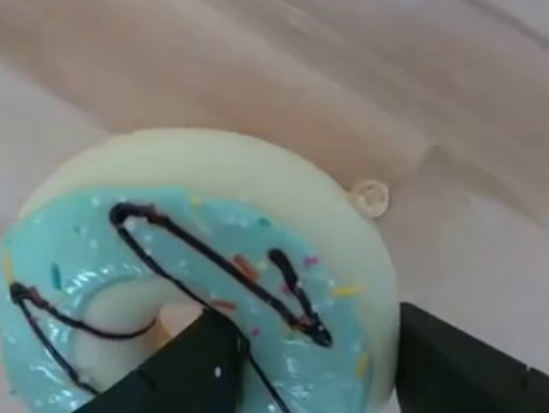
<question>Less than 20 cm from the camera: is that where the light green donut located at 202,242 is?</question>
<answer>Yes.</answer>
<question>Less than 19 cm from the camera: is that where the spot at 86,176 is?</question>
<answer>Yes.</answer>
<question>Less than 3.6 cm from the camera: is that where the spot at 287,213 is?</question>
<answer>No.</answer>
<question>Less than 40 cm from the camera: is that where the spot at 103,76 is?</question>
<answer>Yes.</answer>
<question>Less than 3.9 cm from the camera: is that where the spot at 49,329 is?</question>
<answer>No.</answer>
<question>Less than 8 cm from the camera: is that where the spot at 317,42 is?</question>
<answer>No.</answer>
